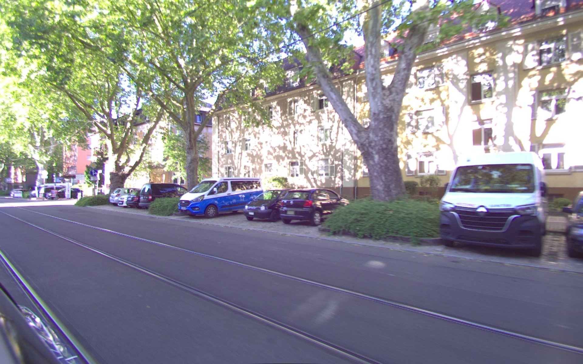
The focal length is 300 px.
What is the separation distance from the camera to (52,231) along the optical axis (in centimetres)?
1087

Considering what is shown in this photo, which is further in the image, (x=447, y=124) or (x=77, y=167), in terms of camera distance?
(x=77, y=167)

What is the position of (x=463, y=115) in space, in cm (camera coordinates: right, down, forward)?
(1125, -405, 1928)

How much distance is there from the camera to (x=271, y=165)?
30629 mm

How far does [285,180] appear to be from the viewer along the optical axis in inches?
1024

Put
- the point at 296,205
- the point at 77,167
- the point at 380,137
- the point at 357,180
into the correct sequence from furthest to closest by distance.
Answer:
the point at 77,167 > the point at 357,180 > the point at 296,205 > the point at 380,137

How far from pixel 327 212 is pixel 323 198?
66.7 inches

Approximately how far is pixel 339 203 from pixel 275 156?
19.7 meters

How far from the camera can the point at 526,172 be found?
25.9ft

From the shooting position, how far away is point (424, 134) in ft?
68.9

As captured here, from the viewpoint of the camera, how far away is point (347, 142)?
24656 mm

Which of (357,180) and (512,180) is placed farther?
(357,180)

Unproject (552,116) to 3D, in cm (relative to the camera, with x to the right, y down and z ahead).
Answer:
(1465, -349, 1672)

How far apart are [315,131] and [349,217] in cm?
1825

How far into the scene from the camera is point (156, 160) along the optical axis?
129ft

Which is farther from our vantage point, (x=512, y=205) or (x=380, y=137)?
(x=380, y=137)

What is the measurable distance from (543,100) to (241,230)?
18211mm

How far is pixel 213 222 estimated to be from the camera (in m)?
14.1

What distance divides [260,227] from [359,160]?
14.4 m

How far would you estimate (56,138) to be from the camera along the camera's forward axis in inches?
1847

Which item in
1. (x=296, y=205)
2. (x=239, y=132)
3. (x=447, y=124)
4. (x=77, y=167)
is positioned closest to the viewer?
(x=296, y=205)

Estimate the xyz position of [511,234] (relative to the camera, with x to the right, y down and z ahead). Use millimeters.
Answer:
(4640, 1071, 6266)

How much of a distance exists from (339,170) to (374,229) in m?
16.6
